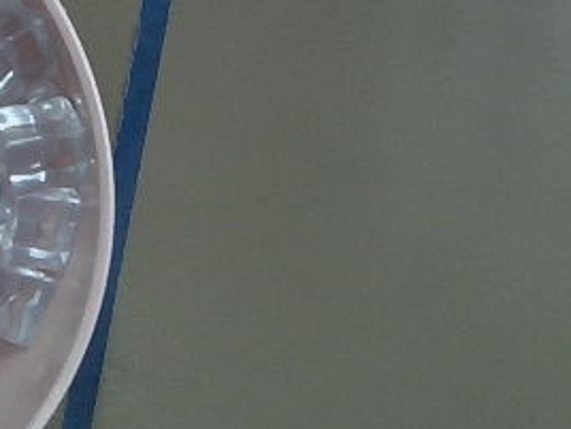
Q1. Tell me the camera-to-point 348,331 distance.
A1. Looks like 35.8 cm.

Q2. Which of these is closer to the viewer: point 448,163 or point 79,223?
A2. Point 79,223 is nearer the lens.

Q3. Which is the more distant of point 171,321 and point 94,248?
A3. Point 171,321 is further away.

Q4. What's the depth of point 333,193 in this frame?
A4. Close to 34.9 cm.

